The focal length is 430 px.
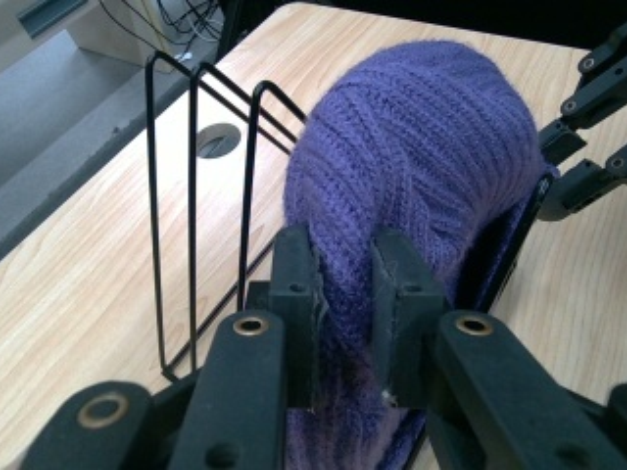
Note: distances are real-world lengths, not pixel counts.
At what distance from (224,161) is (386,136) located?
0.31 metres

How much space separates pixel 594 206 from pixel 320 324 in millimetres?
300

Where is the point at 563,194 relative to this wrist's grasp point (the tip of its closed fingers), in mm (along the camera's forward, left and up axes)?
(101, -119, 27)

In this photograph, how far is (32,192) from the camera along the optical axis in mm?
1243

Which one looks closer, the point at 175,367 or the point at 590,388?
the point at 590,388

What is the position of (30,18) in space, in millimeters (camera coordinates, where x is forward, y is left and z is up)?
(1091, 755, 577)

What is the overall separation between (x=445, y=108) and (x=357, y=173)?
0.093 feet

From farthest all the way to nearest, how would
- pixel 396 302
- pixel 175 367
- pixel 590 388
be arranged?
pixel 175 367, pixel 590 388, pixel 396 302

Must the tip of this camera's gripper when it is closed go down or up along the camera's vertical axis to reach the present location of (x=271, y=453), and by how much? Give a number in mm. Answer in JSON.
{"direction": "down", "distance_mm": 17}

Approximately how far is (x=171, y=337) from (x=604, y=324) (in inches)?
10.89

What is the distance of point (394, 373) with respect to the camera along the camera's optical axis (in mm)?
81

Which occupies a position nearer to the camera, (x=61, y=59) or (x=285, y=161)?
(x=285, y=161)

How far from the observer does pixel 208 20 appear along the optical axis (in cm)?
168.1

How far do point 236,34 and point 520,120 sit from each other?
1327mm

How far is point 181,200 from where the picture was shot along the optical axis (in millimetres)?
366

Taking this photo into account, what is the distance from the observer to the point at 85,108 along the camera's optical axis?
4.777 ft

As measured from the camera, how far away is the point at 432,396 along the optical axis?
0.07m

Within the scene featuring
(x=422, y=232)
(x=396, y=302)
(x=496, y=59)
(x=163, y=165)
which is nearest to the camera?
(x=396, y=302)

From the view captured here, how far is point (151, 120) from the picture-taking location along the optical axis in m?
0.20

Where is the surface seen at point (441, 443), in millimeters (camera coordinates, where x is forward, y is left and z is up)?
(68, -20, -33)

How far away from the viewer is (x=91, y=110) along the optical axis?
4.746ft

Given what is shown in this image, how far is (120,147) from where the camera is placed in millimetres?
1308

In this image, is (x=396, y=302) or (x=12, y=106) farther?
(x=12, y=106)

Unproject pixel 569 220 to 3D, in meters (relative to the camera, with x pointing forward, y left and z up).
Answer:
(0.308, -0.180, 0.010)

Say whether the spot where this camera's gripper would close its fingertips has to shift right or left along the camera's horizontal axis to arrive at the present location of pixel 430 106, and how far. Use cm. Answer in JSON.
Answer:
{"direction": "right", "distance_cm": 2.3}

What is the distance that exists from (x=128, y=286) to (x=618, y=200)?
366 mm

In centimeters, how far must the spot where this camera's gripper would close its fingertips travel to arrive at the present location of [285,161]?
27.4
